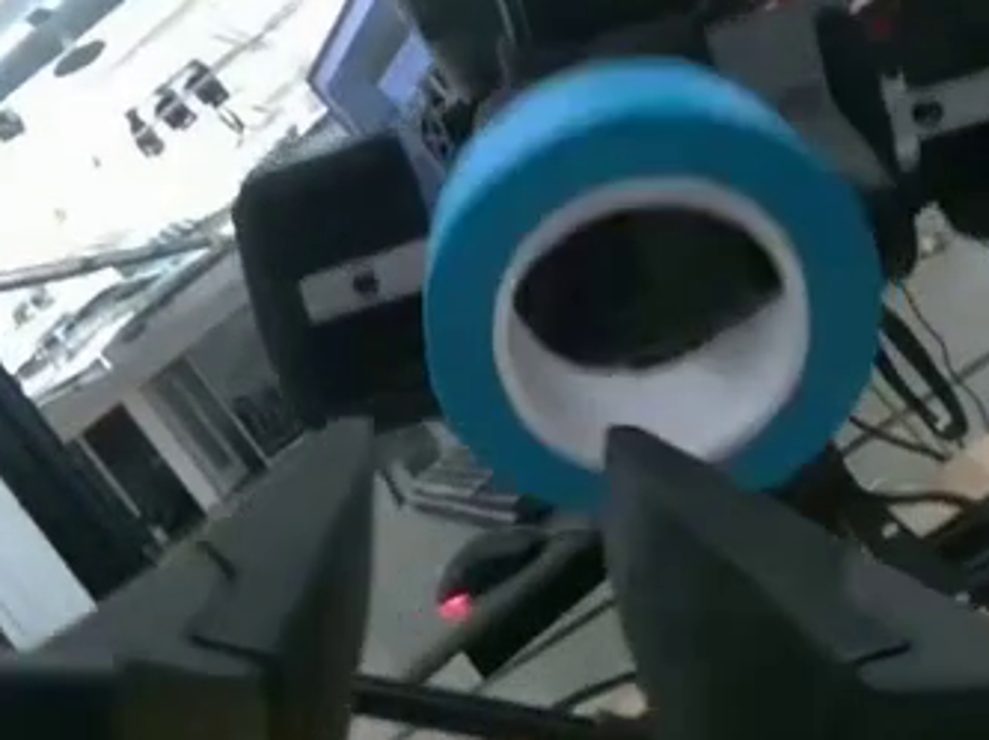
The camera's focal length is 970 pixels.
move to the roll located at x=648, y=304 in tool frame (cm) ... 2.6 right, then 0.5 up, then 3.6 forward
